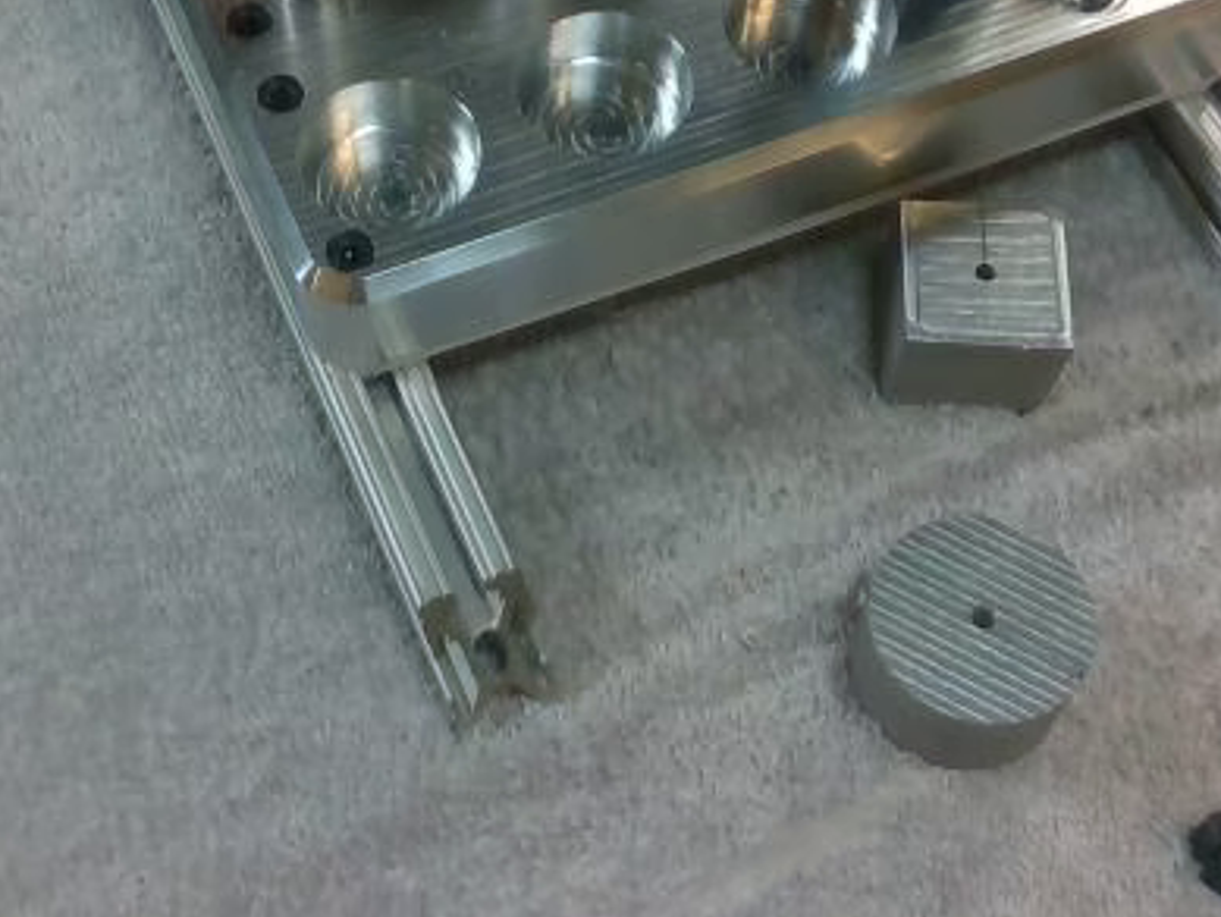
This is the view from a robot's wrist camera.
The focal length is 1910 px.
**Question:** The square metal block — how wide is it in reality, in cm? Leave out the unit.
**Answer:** 4.4

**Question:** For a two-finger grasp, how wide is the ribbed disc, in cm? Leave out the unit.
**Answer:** 5.1

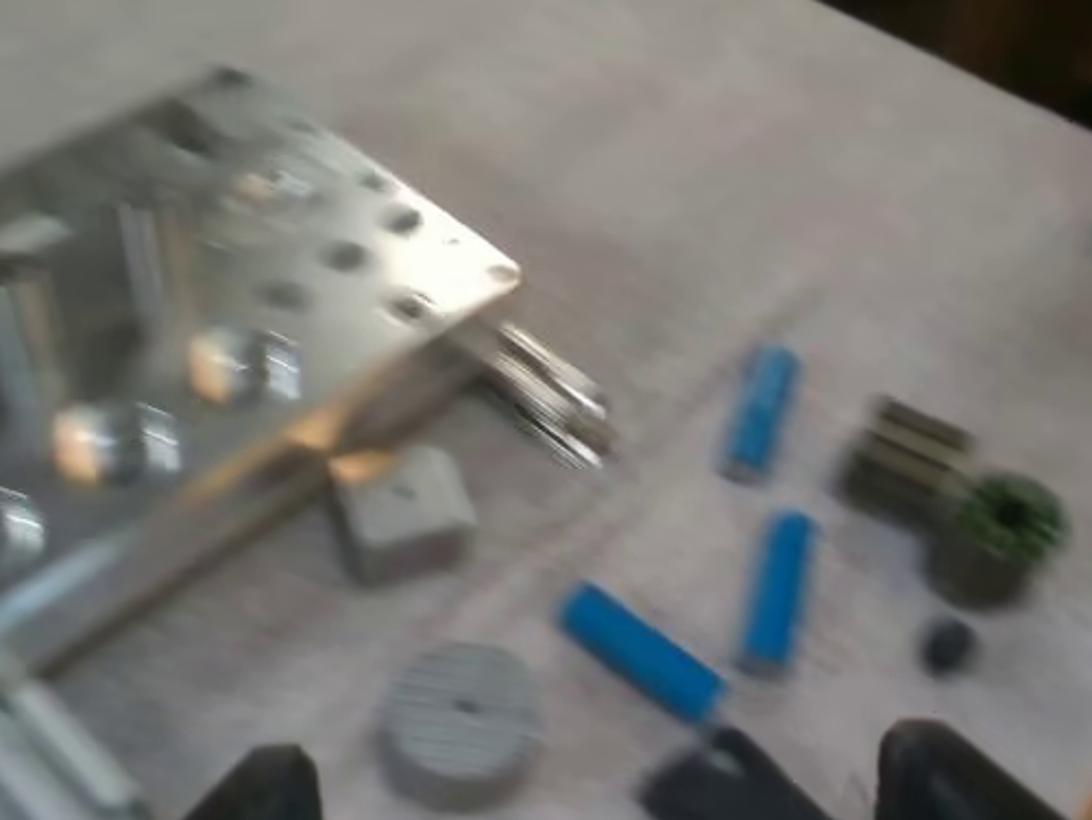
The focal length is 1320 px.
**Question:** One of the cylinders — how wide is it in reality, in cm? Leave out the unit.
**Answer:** 2.1

